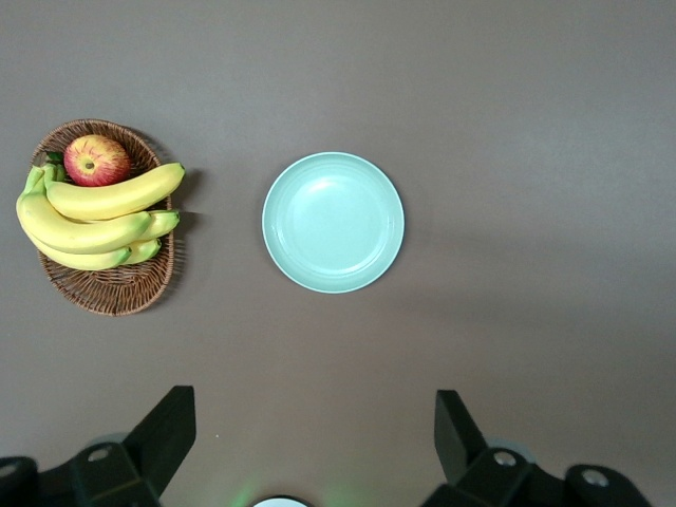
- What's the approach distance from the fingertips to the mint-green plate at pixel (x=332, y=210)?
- Approx. 43.5 cm
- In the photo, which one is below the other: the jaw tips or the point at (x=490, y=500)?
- The point at (x=490, y=500)
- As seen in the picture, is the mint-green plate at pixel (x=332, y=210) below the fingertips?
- No
